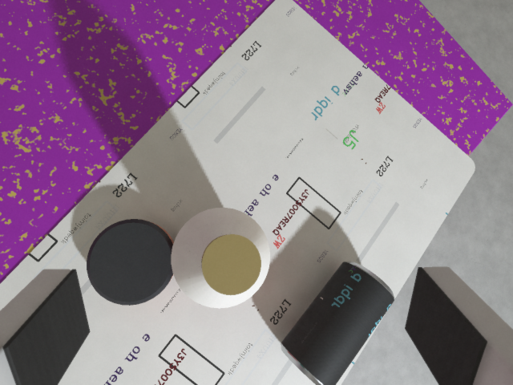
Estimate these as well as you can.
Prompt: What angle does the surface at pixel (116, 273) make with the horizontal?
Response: 0°.

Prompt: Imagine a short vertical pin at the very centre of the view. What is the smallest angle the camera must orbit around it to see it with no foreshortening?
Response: 77°.

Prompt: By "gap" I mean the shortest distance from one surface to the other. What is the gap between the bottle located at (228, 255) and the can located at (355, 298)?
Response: 9 cm.

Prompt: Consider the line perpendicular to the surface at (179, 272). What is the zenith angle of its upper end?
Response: 63°.

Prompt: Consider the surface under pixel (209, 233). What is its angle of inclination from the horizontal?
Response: 63°.

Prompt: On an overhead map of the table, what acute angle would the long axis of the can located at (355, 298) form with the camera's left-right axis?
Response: 48°.

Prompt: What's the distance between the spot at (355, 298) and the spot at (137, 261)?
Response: 22 cm.

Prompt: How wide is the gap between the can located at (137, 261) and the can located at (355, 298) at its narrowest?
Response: 13 cm.

